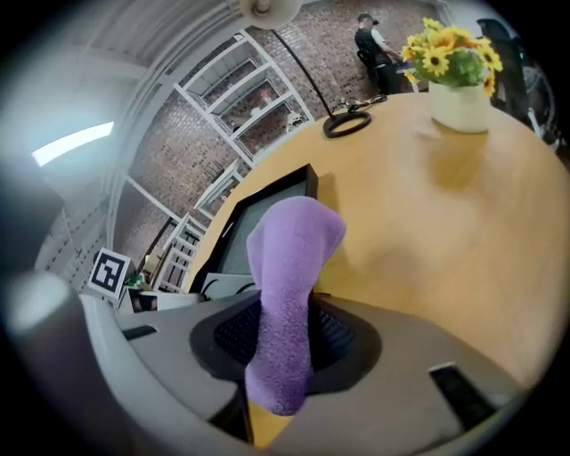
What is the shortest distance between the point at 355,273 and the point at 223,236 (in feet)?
0.92

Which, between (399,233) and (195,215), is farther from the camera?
(195,215)

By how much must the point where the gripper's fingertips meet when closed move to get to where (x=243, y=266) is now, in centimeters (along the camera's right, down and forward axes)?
(-6.7, 1.9, 11.5)

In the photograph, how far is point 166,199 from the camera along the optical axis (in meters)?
2.23

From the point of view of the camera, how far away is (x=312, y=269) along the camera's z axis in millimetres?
93

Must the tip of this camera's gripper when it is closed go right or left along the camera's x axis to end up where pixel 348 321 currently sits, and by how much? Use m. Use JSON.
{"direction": "right", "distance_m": 0.039}

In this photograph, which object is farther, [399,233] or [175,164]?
[175,164]

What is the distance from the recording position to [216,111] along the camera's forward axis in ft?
4.29

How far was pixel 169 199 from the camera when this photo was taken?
2.25m

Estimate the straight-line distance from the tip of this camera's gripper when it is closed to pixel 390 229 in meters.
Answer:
0.12

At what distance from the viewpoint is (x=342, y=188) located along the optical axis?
0.627 feet

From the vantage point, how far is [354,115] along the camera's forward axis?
0.32m

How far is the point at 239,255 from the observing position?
0.810 ft

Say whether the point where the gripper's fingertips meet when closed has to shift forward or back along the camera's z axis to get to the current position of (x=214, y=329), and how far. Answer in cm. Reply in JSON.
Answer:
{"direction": "back", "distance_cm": 5.9}

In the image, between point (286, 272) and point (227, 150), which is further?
point (227, 150)

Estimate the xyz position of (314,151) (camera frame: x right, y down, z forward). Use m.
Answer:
(0.076, -0.195, 0.327)

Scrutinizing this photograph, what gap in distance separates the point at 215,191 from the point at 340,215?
1774mm

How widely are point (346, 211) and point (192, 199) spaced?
300.2cm

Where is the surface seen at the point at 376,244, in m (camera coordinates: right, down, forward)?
(0.089, 0.019, 0.117)

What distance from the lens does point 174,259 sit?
2.08 m

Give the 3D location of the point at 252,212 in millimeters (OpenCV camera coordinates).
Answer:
(-78, -30, 305)

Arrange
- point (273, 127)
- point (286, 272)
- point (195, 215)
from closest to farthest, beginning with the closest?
point (286, 272) < point (273, 127) < point (195, 215)

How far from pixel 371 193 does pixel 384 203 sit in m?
0.02

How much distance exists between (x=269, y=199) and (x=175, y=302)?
254 millimetres

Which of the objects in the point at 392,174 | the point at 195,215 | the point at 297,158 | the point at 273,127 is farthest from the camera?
the point at 195,215

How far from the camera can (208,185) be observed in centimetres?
226.1

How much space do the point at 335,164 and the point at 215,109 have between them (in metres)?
1.83
